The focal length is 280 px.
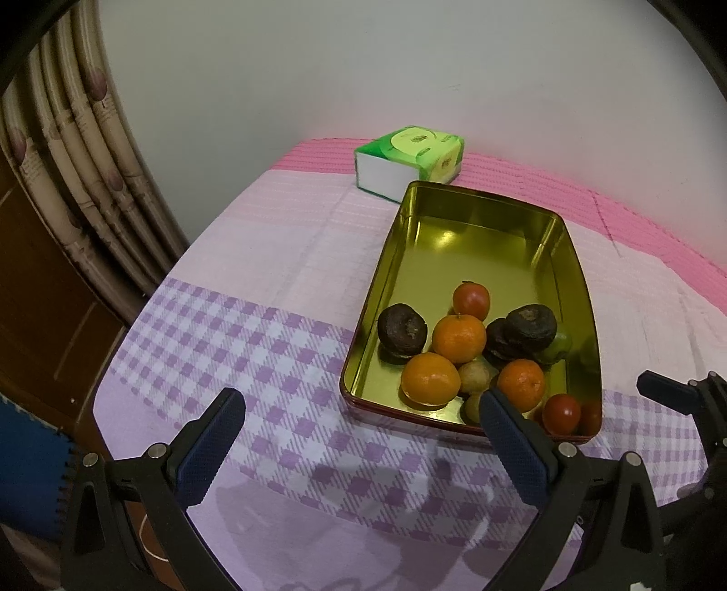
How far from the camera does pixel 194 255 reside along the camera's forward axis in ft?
0.997

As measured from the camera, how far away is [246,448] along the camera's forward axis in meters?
0.177

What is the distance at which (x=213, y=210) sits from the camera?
2.534ft

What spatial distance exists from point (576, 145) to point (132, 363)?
27.76 inches

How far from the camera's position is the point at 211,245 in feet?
1.023

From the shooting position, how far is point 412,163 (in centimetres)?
27.6

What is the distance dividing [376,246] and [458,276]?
0.090 metres

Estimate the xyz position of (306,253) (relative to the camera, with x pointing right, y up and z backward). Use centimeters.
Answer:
(-5.9, 5.9, -28.7)

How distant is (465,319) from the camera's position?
0.188m

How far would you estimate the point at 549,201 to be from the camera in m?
0.332

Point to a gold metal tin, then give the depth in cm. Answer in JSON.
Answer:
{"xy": [455, 218], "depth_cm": 29.6}

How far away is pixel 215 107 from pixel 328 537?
77.5 cm

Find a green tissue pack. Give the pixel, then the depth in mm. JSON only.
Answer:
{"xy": [411, 157], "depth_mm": 279}

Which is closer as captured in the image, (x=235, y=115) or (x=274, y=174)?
(x=274, y=174)

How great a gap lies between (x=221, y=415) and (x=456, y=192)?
0.947ft

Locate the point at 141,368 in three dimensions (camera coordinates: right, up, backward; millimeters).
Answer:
(-226, -61, -216)

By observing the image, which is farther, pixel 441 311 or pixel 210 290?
pixel 210 290

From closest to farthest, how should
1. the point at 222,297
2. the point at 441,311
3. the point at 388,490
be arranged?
1. the point at 388,490
2. the point at 441,311
3. the point at 222,297

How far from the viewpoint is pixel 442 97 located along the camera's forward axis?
35.3 centimetres
